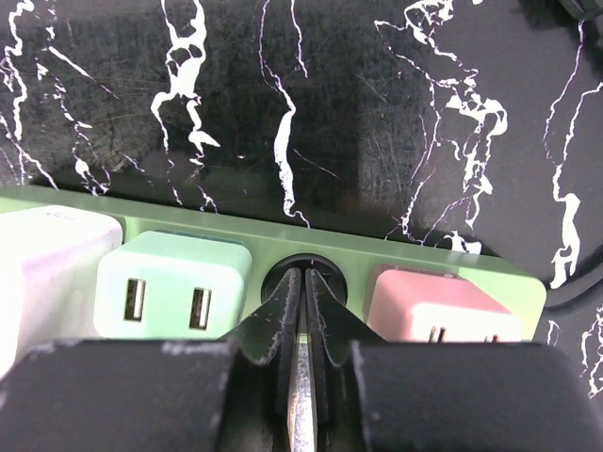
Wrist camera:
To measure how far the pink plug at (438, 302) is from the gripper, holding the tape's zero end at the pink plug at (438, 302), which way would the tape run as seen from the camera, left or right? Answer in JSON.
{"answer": "left"}
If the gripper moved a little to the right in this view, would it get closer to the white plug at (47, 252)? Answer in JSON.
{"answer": "no"}
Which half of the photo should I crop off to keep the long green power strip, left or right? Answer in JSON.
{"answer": "left"}
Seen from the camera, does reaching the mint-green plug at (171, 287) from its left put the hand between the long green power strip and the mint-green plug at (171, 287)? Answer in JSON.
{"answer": "no"}
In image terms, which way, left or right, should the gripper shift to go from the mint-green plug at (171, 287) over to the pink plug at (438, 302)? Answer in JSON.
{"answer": "right"}
